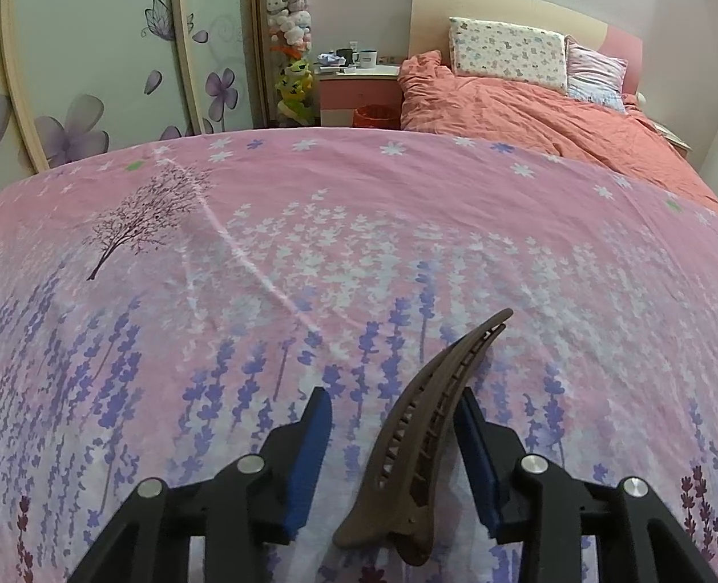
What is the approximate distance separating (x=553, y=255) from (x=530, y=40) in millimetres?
1921

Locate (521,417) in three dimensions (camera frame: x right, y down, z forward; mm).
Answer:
(62, 48, 119)

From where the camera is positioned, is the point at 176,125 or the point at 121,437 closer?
the point at 121,437

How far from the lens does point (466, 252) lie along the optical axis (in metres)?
0.183

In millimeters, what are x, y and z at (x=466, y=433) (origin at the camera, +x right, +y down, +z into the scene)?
(28, 38, 86)

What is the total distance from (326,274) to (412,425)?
3.92 inches

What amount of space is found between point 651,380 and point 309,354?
0.164 metres

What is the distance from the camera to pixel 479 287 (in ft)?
0.543

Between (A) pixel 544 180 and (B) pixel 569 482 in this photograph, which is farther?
(A) pixel 544 180

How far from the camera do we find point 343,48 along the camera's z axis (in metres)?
1.676

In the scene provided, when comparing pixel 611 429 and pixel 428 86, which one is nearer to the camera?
pixel 611 429

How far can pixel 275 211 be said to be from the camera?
21.3 cm

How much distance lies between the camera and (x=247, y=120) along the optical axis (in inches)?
70.41

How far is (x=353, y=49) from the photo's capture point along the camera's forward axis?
65.04 inches

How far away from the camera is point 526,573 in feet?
0.126

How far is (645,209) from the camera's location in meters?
0.230

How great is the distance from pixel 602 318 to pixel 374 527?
0.152 m

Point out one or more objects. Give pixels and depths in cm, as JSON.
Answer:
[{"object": "nightstand", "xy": [360, 78], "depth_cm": 152.3}, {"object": "brown hair clip", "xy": [426, 440], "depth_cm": 8.6}, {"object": "bed", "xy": [341, 229], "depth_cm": 19.8}]
